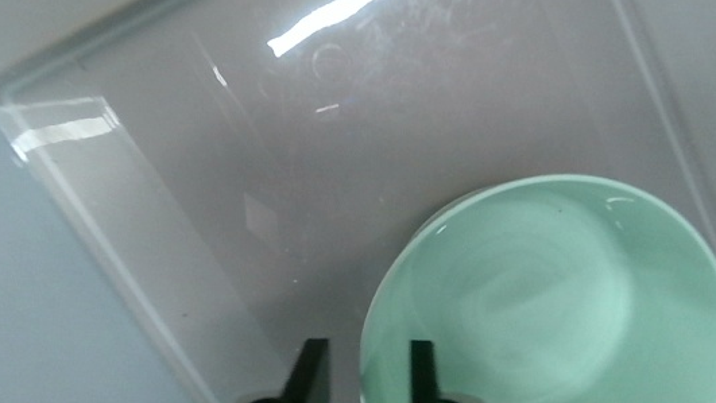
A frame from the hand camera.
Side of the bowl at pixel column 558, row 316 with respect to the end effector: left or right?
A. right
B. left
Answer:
A
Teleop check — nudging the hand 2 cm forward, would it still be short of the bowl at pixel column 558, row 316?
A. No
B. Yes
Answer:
B
